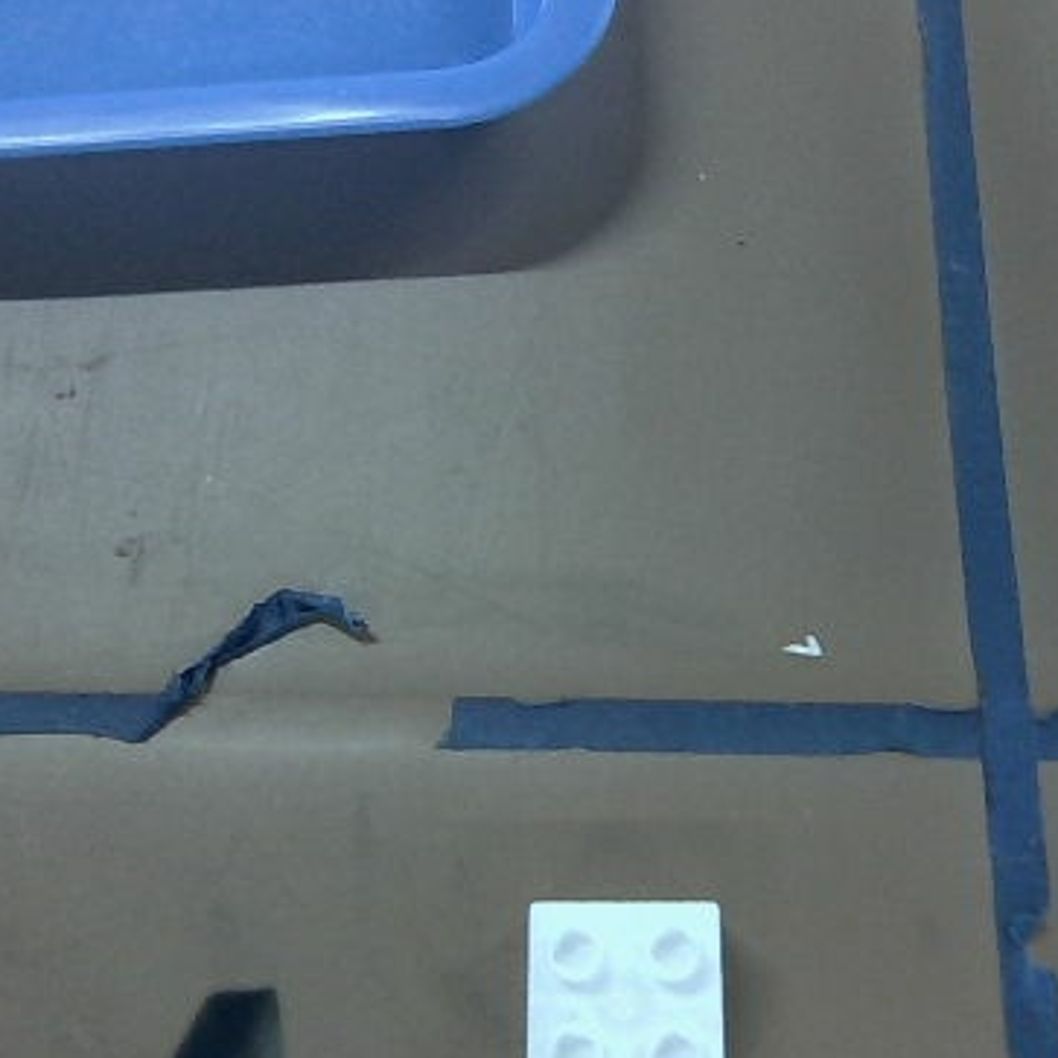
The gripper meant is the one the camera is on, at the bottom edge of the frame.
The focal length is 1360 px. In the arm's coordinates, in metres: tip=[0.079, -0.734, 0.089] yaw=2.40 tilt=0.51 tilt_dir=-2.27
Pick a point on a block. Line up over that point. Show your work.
Block: at (622, 974)
Going straight down, the gripper lands at: (675, 1040)
Gap right in the image ~ -0.008 m
Gap up in the image ~ 0.010 m
Image right, in the arm's axes = (cos(yaw), sin(yaw)) = (cos(2.40), sin(2.40)) = (-0.737, 0.675)
Image up, in the arm's axes = (-sin(yaw), cos(yaw)) = (-0.675, -0.737)
Move = gap right * image right + gap up * image up = -0.008 * (-0.737, 0.675) + 0.010 * (-0.675, -0.737) = (-0.001, -0.013) m
Target = tip + move = (0.079, -0.734) + (-0.001, -0.013) = (0.078, -0.747) m
Length of the move = sqrt((-0.001)**2 + (-0.013)**2) = 0.013 m
Lined up before the move (within 0.02 m)? 0.013 < 0.02, so yes
